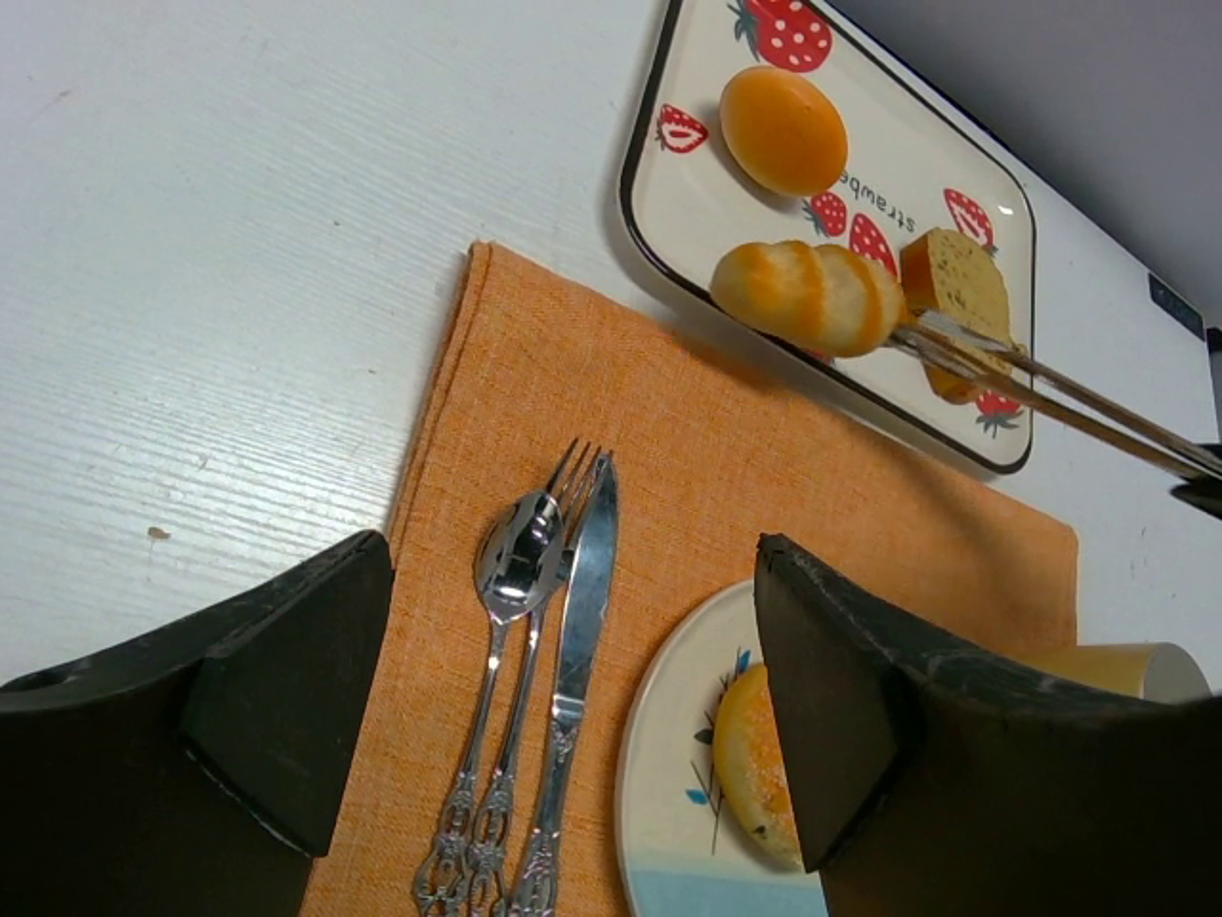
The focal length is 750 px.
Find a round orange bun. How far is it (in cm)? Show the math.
Pixel: (783, 128)
Opposite edges: (731, 80), (833, 182)
Apparent span = √((833 - 731)² + (182 - 80)²) = 144 px
True span ≈ 8.3 cm
Depth = focal length × true span / apparent span = 750 × 8.3 / 144 = 43.2 cm
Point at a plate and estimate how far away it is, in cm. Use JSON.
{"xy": [690, 864], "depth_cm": 32.3}
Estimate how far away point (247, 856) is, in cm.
8.9
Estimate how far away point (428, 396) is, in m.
0.320
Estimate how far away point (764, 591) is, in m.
0.139
